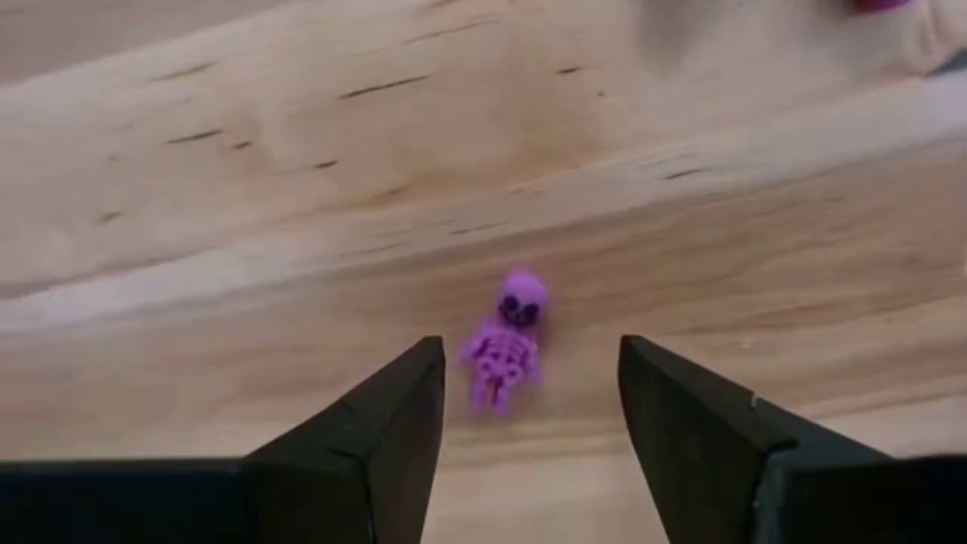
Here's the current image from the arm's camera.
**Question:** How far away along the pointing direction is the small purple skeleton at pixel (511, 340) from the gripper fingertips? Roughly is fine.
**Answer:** Roughly 1 centimeter ahead of the tips.

